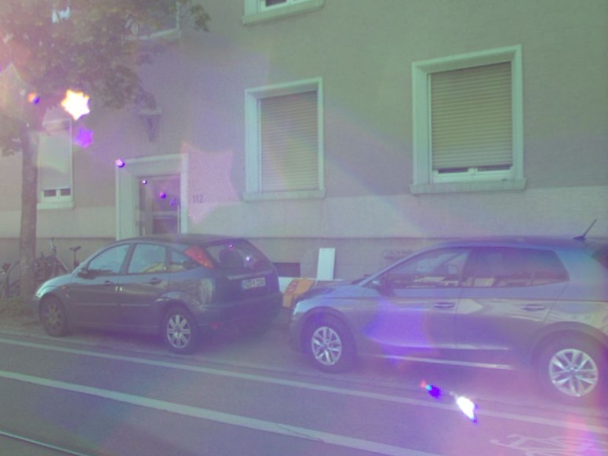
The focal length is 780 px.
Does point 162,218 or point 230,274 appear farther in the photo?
point 162,218

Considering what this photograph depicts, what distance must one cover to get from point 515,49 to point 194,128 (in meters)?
6.10

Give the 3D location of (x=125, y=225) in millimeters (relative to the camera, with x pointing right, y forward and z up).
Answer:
(-3708, 15947, 46)

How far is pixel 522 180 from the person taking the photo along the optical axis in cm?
1139

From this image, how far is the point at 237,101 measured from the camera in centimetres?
1424

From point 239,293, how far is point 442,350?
9.68 feet

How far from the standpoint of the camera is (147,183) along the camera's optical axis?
15.9m

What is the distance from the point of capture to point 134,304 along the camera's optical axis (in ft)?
33.6

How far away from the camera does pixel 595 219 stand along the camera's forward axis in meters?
10.9

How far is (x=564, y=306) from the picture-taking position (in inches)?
292

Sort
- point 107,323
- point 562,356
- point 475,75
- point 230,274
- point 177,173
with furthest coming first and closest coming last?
point 177,173 → point 475,75 → point 107,323 → point 230,274 → point 562,356

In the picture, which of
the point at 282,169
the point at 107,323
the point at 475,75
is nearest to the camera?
the point at 107,323

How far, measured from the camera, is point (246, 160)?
46.3 ft

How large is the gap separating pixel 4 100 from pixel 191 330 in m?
7.23

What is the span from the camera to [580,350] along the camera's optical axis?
23.9ft

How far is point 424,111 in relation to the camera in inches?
484

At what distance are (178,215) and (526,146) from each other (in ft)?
22.6

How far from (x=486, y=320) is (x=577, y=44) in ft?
16.4

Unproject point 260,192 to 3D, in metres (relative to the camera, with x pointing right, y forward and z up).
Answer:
(-0.82, 14.14, 0.62)

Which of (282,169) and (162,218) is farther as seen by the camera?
(162,218)

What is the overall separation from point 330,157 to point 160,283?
14.0 feet

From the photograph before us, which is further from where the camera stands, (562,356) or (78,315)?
(78,315)

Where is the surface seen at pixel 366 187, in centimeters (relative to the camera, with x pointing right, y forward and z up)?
(97, 1278, 63)
